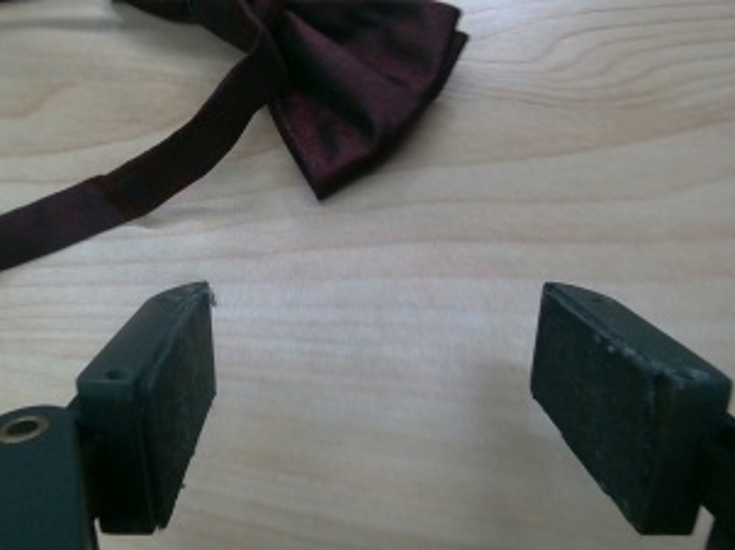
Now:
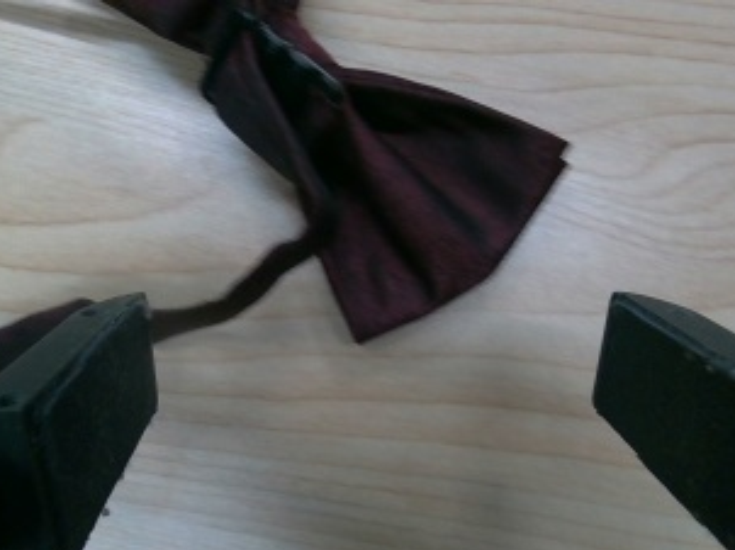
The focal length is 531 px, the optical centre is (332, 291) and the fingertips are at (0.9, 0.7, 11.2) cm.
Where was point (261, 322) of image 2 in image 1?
[238, 197]
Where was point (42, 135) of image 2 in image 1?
[74, 93]
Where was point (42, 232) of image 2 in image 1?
[66, 155]
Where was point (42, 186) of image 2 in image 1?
[70, 125]
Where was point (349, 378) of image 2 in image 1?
[314, 231]
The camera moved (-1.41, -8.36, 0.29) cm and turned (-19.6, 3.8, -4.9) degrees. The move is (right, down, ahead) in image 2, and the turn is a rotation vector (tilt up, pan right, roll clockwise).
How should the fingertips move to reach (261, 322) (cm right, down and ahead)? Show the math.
Match in image 1: (238, 197)
Lens distortion: small
Without the rotation = (238, 197) rotated by (19.6, -3.8, 4.9) degrees = (204, -25)
Disparity in y = -25 − 322 = -347 px
Pixels from centre = -25 − 291 = -316 px
Depth = (focal length × move down − pixels from centre × move ahead) / disparity = (531 × (-8.36) − (-316) × 0.29) / (-347) = (-4439.16 − (-91.64)) / (-347) = -4347.52 / (-347) = 12.5 cm
Right of the camera = (x − centre x) × depth / focal length = (261 − 332) × 12.5 / 531 = -1.7 cm
Down from the camera = (y − centre y) × depth / focal length = (322 − 291) × 12.5 / 531 = 0.7 cm
Offset = (right, down, depth) − fingertips = (-1.7, 0.7, 12.5) − (0.9, 0.7, 11.2) = (-2.6, 0.0, 1.3) cm
Between the fingers? maybe
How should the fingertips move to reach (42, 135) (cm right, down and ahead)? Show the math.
Match in image 1: (74, 93)
Lens distortion: small
Without the rotation = (74, 93) rotated by (19.6, -3.8, 4.9) degrees = (-8, -203)
Disparity in y = -203 − 135 = -338 px
Pixels from centre = -203 − 291 = -494 px
Depth = (focal length × move down − pixels from centre × move ahead) / disparity = (531 × (-8.36) − (-494) × 0.29) / (-338) = (-4439.16 − (-143.26)) / (-338) = -4295.9 / (-338) = 12.7 cm
Right of the camera = (x − centre x) × depth / focal length = (42 − 332) × 12.7 / 531 = -6.9 cm
Down from the camera = (y − centre y) × depth / focal length = (135 − 291) × 12.7 / 531 = -3.7 cm
Offset = (right, down, depth) − fingertips = (-6.9, -3.7, 12.7) − (0.9, 0.7, 11.2) = (-7.8, -4.4, 1.5) cm
Between the fingers? no
